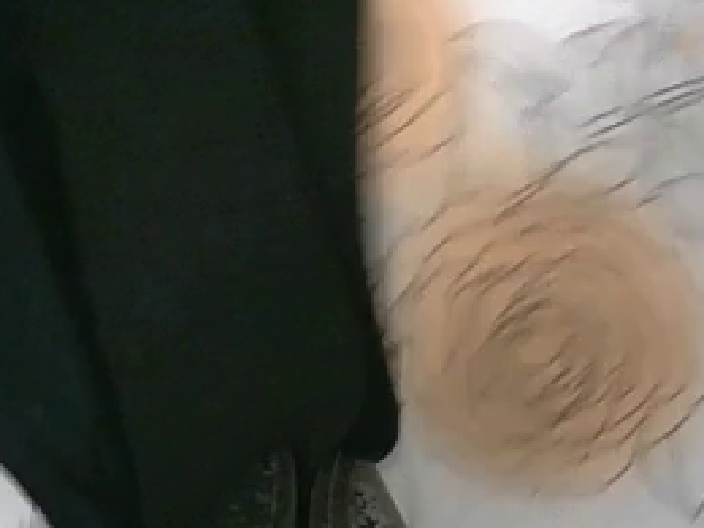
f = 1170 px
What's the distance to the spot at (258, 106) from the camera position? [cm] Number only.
14.8

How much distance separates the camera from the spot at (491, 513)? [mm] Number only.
151

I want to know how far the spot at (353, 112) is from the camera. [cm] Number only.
14.5

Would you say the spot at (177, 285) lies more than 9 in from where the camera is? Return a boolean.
False

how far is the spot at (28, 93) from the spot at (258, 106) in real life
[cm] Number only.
3.3

